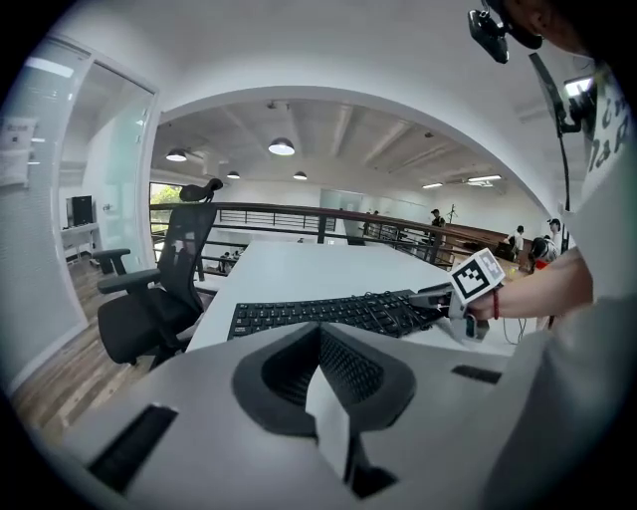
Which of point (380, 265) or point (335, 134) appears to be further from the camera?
point (335, 134)

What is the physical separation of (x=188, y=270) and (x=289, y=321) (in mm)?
690

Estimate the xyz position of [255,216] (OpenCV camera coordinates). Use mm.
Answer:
(-2635, -1480, 5966)

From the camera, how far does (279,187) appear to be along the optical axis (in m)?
5.596

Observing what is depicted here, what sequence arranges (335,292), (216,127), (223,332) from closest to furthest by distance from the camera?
(223,332), (335,292), (216,127)

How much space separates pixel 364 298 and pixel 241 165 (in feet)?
21.895

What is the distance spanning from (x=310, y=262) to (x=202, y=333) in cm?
46.4

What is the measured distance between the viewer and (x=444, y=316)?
0.278m

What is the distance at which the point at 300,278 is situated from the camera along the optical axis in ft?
1.521

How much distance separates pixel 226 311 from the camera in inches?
10.33

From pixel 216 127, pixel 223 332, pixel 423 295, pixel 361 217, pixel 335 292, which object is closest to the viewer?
pixel 223 332

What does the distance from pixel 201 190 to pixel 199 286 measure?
1114 millimetres

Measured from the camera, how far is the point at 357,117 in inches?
119.06

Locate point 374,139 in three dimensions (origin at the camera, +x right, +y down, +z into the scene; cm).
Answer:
(177.1, -348.9, 387.8)

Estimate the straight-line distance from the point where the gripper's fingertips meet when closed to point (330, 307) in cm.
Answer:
18.7

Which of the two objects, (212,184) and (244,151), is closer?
(212,184)

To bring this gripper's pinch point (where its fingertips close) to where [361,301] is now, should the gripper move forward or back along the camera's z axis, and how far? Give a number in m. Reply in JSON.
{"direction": "forward", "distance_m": 0.208}

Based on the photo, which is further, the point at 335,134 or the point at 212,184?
the point at 335,134

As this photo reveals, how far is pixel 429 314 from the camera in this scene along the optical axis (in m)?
0.279

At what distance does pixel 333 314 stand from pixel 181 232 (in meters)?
0.924

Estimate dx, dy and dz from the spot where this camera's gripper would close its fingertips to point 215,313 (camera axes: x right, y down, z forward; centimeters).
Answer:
(-20.8, 6.7, 13.9)

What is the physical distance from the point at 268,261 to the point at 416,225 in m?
1.584

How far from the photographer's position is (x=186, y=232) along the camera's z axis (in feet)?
2.133

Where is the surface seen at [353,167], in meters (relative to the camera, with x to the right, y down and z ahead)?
(1.434, -3.353, 5.450)

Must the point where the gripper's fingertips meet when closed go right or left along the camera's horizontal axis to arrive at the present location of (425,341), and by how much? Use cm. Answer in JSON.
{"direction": "right", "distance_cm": 19.6}

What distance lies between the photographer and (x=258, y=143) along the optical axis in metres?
4.103

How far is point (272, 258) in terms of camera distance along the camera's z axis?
2.022 feet
